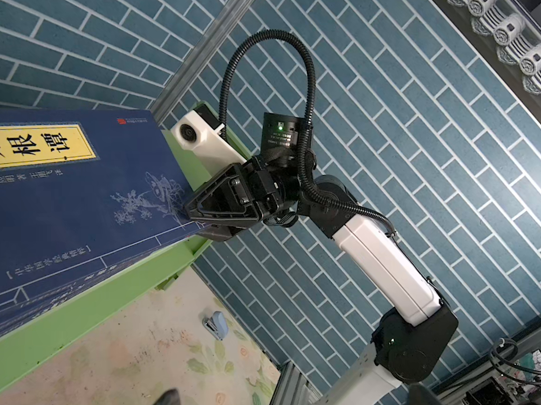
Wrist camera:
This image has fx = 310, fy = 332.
In this image, how far are the gripper's fingertips from the dark blue book at pixel (63, 189) in cm? Roughly is fine.
25
